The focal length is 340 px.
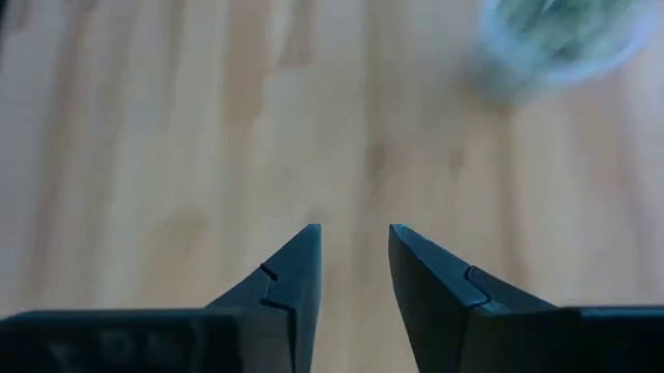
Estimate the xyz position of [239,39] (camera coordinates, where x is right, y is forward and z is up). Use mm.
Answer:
(-87, 323, 139)

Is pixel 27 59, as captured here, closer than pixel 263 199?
No

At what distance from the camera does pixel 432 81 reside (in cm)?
30.4

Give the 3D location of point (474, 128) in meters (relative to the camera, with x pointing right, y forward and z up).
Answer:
(0.126, 0.293, 0.049)

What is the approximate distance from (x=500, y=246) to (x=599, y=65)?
143mm

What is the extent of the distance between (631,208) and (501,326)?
1.015 ft

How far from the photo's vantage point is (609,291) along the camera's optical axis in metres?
0.262

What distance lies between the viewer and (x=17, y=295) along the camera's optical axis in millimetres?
287

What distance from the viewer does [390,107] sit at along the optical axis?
30.1cm

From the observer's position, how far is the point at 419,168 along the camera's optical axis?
11.39 inches

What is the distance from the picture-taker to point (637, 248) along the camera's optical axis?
0.267 metres

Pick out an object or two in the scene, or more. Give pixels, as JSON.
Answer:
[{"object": "clear cup", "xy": [561, 37]}]

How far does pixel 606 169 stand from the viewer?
0.280 m

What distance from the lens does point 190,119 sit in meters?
0.310

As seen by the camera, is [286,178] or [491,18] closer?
[491,18]

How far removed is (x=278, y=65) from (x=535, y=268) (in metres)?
0.282

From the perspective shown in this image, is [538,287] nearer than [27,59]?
Yes

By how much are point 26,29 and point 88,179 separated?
0.586 ft
